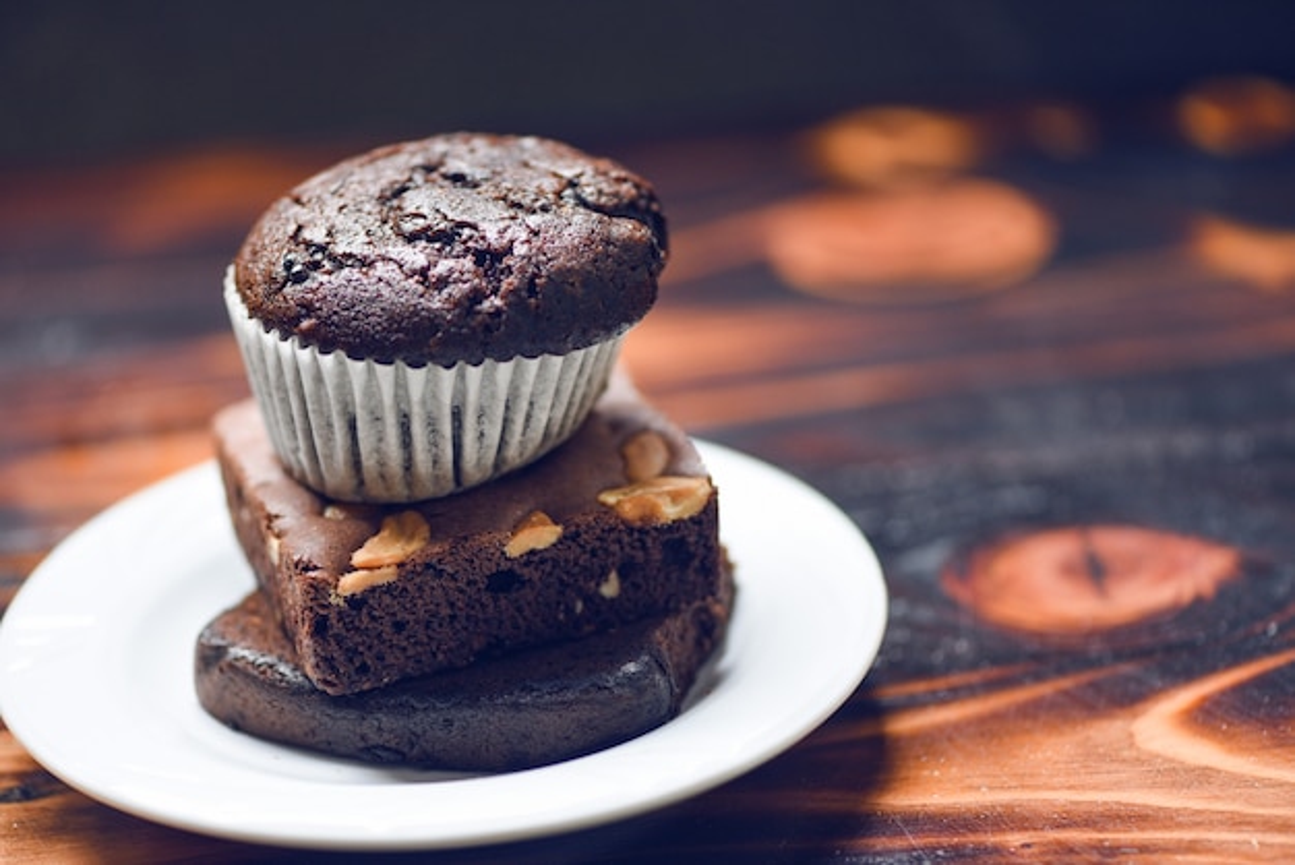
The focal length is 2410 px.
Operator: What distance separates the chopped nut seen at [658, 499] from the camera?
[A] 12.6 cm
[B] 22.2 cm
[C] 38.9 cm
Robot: [C]
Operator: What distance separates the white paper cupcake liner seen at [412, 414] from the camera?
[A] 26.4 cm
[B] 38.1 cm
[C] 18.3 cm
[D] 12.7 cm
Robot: [B]
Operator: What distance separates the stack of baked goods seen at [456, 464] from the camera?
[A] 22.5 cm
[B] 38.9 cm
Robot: [B]
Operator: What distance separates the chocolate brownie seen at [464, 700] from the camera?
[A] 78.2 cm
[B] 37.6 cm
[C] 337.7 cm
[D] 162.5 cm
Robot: [B]
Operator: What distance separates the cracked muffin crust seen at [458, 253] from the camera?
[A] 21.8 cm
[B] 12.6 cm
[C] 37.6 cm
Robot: [C]
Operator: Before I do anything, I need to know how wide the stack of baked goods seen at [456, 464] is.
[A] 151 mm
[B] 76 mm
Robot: [B]
